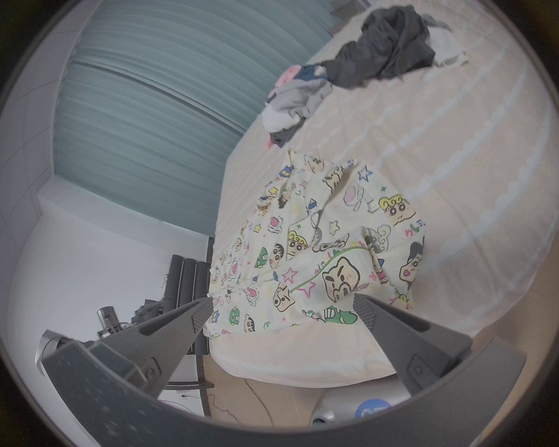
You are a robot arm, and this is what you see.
### How far is the spot at (305, 191) from where the picture was taken?
[A] 275 mm
[B] 98 mm
[C] 164 mm
A

### The spot at (145, 230) from the spot at (305, 191), distance?
[A] 2293 mm
[B] 1235 mm
A

### The spot at (170, 144) is how far from the camera?
[A] 1251 mm
[B] 2255 mm
[C] 4066 mm
[D] 694 mm
A

### is the spot at (277, 258) nearer to camera compared to the spot at (340, 232)
[A] No
[B] Yes
A

### Need to know if the spot at (351, 99) is further from the camera than the spot at (145, 230).
[A] No
[B] Yes
A

### Depth reading at the spot at (297, 252)?
[A] 245 mm
[B] 60 mm
[C] 122 mm
A

